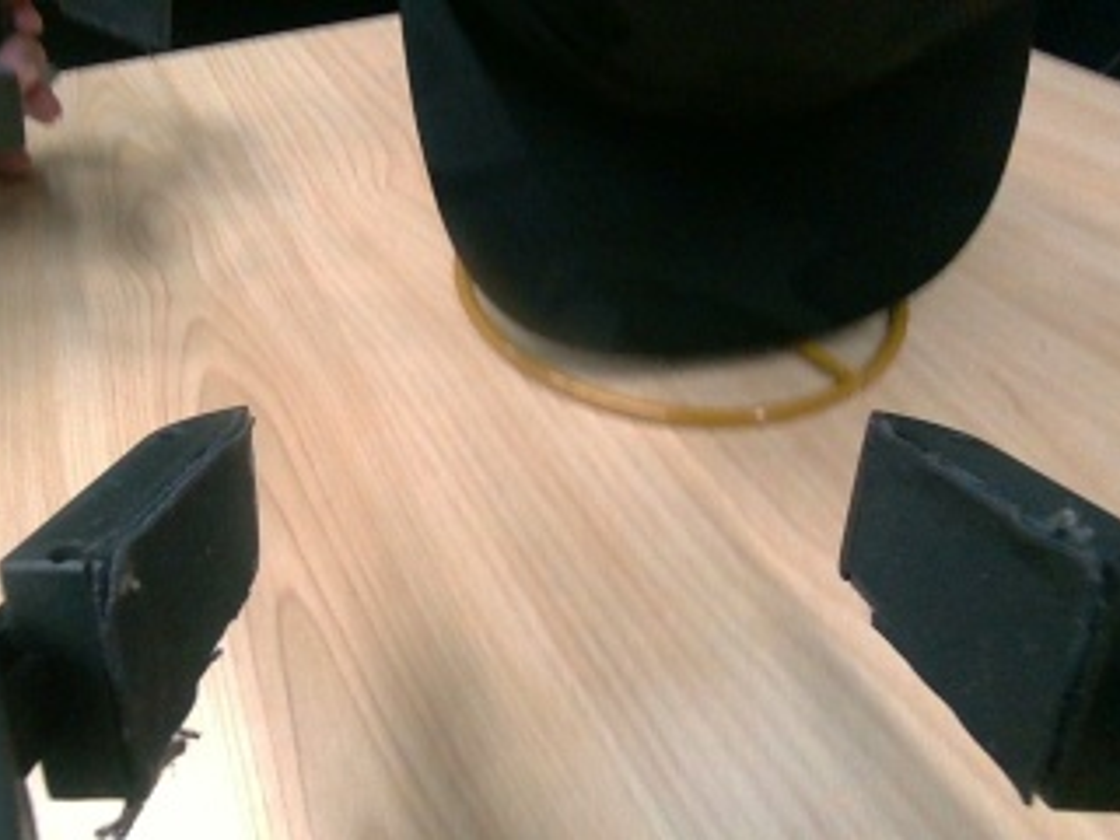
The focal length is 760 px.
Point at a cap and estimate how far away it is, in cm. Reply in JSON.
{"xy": [715, 173], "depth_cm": 20.9}
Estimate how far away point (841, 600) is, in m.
0.186
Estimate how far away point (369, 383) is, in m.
0.241
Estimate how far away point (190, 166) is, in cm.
34.0
